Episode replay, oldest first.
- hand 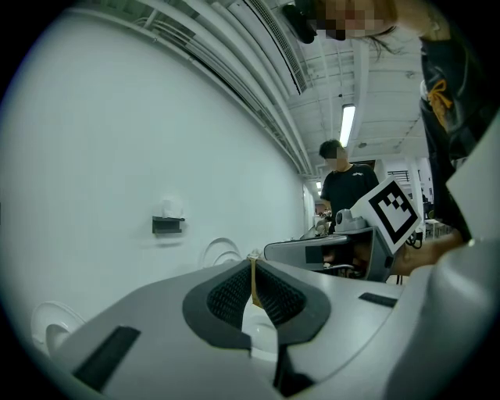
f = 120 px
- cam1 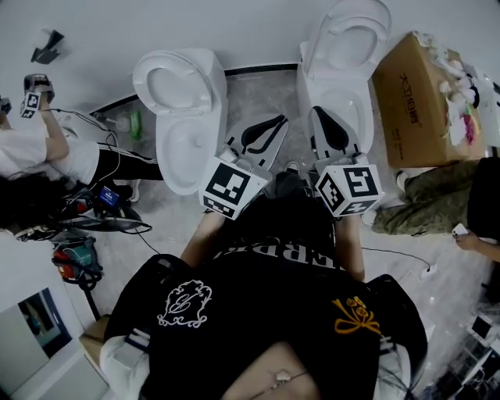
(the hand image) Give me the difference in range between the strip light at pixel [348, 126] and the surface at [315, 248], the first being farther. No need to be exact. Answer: 1.37 m
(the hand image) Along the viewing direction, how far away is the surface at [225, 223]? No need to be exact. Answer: 1.01 m
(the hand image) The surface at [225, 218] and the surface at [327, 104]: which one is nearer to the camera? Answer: The surface at [225, 218]
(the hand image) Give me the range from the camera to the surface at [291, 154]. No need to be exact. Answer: 2.64 m
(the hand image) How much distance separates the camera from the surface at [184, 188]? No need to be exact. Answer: 0.72 m
